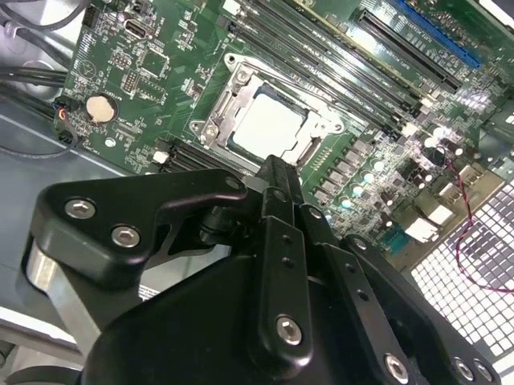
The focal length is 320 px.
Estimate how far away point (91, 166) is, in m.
0.250
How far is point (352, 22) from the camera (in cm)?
21.2
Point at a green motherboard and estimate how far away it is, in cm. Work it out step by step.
Pixel: (352, 90)
Endpoints: (84, 20), (478, 140)
Size in the image = sqrt((478 - 84)^2 + (140 - 20)^2) = 412 px
True size ≈ 30.5 cm
Distance from the camera = focal length * true size / size in the image = 320 * 30.5 / 412 = 23.7 cm
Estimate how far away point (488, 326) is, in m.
0.198
